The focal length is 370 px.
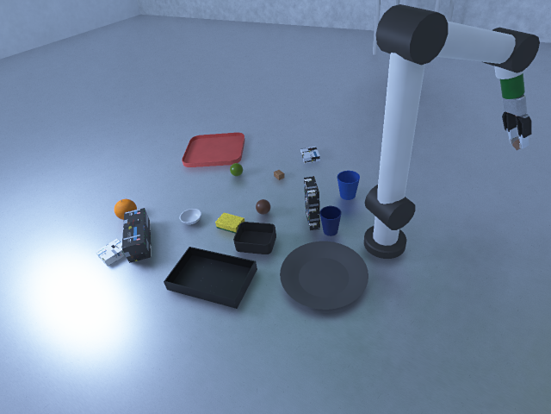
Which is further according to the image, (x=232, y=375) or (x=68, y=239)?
(x=68, y=239)

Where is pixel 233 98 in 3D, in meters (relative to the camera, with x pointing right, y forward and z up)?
(-0.256, 2.254, 0.663)

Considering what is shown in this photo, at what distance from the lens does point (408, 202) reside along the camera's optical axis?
40.93 inches

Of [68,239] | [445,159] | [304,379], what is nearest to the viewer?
[304,379]

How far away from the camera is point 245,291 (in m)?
1.110

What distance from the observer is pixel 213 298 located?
1080 mm

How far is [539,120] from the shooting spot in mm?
1717

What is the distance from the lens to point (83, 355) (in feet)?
3.271

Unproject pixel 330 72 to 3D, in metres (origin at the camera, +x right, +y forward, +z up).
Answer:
(0.364, 2.446, 0.898)

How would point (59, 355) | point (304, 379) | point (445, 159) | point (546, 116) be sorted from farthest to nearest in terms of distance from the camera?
point (546, 116) > point (445, 159) > point (59, 355) > point (304, 379)

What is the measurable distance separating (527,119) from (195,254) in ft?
3.733

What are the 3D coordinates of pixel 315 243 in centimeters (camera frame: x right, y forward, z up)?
(13.2, 120.9, -12.0)

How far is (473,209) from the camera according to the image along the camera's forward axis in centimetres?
129.6

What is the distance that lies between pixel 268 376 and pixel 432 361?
40.3cm

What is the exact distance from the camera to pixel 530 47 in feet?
3.332

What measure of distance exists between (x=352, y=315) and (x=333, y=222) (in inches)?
12.42

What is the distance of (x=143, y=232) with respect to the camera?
1257mm

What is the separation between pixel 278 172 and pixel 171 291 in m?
0.661

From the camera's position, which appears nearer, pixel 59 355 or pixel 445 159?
pixel 59 355

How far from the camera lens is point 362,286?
1.059 meters

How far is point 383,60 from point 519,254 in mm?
1799

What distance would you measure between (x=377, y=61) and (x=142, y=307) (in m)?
2.205

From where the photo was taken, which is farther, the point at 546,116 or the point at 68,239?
the point at 546,116
